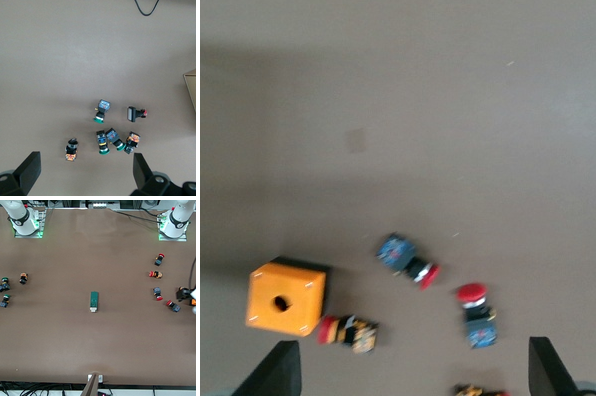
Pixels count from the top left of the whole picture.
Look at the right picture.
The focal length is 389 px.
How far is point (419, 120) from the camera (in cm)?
48.9
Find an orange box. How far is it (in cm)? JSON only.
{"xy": [286, 298], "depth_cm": 47.8}
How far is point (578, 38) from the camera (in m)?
0.463
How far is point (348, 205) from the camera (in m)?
0.511
